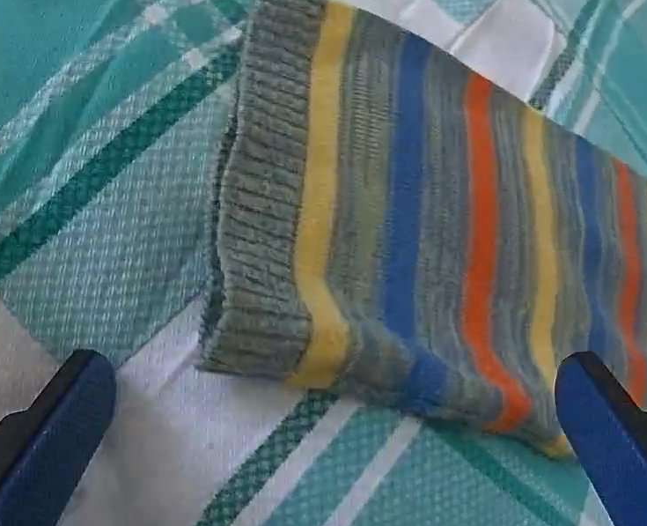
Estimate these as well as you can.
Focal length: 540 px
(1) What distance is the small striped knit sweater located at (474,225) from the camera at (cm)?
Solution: 15.4 centimeters.
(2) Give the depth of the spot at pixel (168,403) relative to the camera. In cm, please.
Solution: 10.6 centimeters.
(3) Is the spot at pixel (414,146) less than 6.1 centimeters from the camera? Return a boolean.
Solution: False
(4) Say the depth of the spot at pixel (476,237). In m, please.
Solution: 0.154 meters.
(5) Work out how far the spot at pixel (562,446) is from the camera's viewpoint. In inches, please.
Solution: 5.8 inches.
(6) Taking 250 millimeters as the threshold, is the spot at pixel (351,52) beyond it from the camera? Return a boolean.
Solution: False
